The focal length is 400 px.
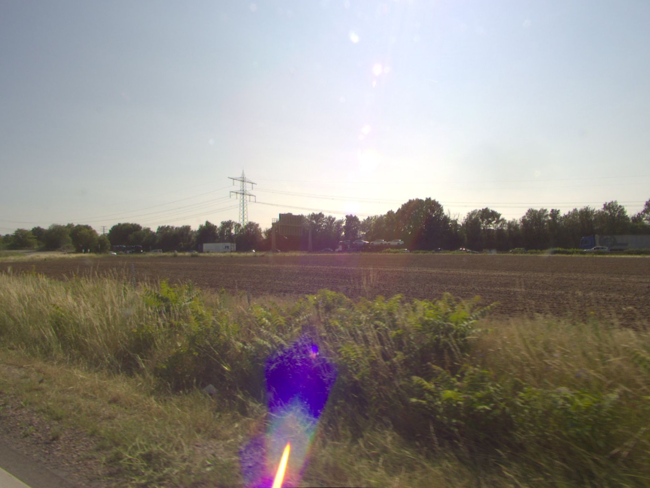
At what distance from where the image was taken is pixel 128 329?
6698mm

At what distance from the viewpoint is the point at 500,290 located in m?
13.6

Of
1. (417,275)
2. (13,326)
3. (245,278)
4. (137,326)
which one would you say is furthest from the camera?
(417,275)

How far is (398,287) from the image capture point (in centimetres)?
1444

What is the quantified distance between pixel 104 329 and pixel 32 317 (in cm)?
193

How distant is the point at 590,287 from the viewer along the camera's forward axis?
14498 millimetres

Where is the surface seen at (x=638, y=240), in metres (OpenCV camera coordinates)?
(62.28, -0.60, 78.71)

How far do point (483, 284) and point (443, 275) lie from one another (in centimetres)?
485

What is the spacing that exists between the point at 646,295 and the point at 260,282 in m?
13.1

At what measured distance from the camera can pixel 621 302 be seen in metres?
10.9

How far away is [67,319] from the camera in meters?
7.15

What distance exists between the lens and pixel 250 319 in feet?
19.4

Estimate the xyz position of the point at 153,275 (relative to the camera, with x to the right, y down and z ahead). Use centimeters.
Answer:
(-843, 150, 1970)

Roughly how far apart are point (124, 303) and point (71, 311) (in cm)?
106

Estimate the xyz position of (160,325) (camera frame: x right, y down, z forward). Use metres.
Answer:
(-2.58, 1.23, 6.27)

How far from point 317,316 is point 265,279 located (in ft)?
40.3

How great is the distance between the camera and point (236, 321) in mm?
6677

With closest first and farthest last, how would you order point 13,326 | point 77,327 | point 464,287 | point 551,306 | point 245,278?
point 77,327, point 13,326, point 551,306, point 464,287, point 245,278

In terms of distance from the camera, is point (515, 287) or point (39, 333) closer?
point (39, 333)

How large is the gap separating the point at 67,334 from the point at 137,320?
1.15 m

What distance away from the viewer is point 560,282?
16770mm

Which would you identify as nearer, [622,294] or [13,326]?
[13,326]
